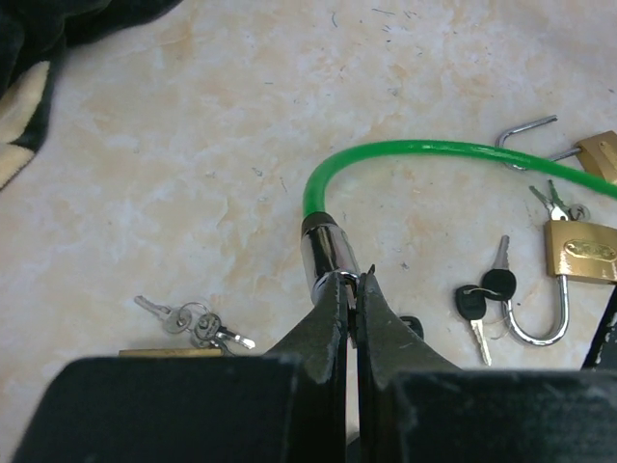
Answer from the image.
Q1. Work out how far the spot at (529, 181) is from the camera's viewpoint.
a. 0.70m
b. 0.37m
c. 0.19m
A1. b. 0.37m

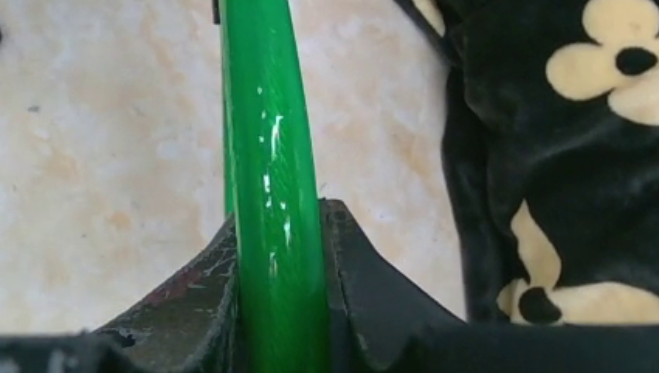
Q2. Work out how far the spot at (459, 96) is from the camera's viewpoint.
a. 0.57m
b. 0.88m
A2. a. 0.57m

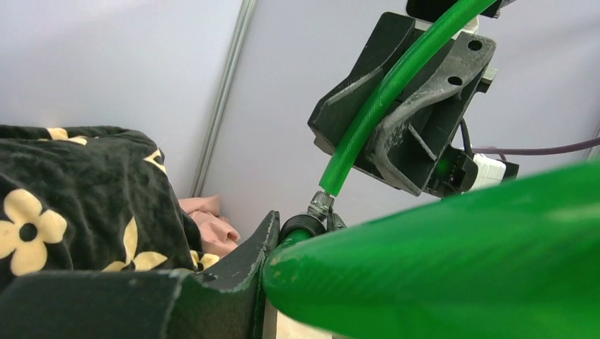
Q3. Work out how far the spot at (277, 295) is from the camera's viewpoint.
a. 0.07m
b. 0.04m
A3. a. 0.07m

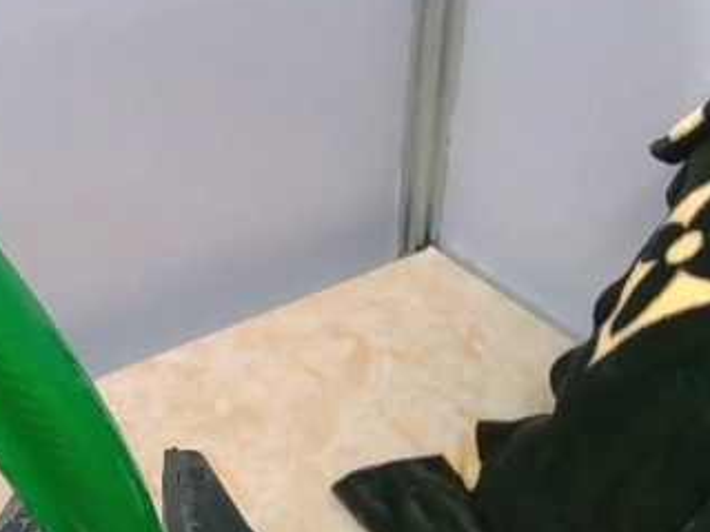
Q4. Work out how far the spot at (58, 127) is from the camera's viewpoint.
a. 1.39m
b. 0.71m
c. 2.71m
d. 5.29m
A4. b. 0.71m

